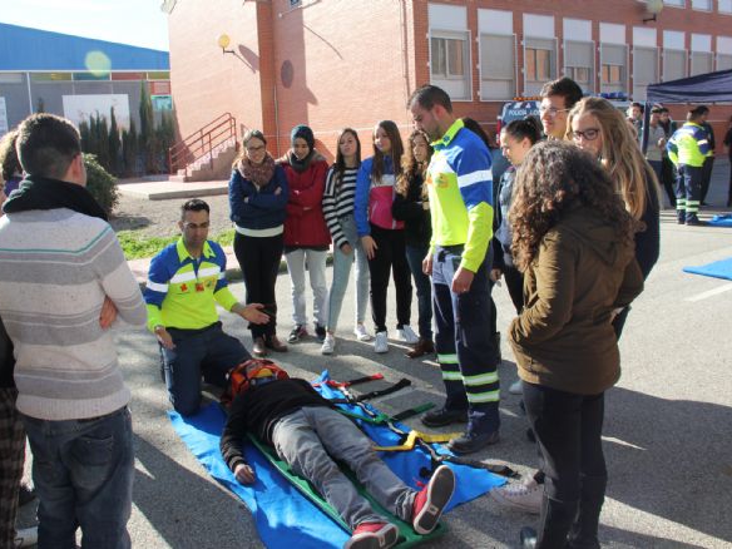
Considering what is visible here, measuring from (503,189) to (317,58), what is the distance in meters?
20.1

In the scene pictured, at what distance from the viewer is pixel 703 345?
19.6 feet

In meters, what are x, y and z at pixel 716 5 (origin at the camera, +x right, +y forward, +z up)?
(14.65, 28.71, 11.24)

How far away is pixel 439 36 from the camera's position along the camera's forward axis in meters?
20.4

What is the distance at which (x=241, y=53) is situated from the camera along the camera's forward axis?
2642 cm

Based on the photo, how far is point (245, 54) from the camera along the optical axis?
2619cm

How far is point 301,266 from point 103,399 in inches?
163

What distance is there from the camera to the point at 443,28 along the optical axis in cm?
2035

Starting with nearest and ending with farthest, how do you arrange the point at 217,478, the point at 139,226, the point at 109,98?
the point at 217,478
the point at 139,226
the point at 109,98

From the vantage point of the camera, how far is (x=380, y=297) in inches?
244

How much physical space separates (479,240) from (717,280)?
582 centimetres

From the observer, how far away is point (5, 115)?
117 feet

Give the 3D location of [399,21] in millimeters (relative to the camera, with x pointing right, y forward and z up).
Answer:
(971, 19915, 7396)

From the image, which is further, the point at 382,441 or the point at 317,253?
the point at 317,253

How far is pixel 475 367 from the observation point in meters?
4.12

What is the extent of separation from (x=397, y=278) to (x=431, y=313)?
0.51 m

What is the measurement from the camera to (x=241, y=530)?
131 inches

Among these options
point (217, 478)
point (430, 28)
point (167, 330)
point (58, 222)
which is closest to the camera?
point (58, 222)

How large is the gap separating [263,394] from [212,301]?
1208 mm

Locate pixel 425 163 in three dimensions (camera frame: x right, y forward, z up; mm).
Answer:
(499, 5707, 930)

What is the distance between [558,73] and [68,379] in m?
23.4

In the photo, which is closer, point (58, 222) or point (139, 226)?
point (58, 222)

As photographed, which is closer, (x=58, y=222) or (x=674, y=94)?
(x=58, y=222)
